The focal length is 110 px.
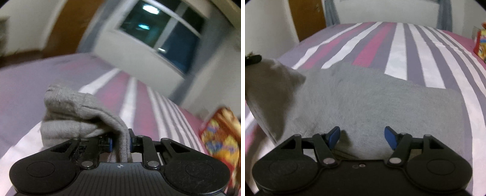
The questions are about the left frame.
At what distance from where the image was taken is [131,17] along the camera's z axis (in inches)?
60.62

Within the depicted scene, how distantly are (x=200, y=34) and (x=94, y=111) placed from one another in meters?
2.530

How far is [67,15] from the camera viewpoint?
1449 millimetres

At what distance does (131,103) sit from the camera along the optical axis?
571 millimetres

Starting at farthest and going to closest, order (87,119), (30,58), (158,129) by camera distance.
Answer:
(30,58), (158,129), (87,119)

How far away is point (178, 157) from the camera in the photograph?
2.42 inches

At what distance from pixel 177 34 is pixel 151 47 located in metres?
0.622

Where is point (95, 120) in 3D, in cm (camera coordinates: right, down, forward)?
(-2.5, 1.6, 10.7)

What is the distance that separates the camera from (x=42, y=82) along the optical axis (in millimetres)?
314

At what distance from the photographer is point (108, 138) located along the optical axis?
10.3 centimetres

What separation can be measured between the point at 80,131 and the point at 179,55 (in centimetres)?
219.9

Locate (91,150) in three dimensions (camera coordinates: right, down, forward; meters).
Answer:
(-0.021, 0.034, 0.075)

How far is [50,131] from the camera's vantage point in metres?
0.104

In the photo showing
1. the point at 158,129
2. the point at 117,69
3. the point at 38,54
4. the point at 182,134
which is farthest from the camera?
the point at 38,54

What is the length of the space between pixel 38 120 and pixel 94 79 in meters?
0.410

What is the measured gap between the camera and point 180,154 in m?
0.064

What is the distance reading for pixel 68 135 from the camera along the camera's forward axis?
0.102m

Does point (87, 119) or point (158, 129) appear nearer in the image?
point (87, 119)

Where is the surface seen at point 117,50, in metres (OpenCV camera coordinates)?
(-0.053, -0.918, 1.753)

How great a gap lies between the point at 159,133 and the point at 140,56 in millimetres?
1618

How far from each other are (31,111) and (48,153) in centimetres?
22.3

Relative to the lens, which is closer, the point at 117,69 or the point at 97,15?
the point at 117,69

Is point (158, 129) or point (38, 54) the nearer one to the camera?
point (158, 129)
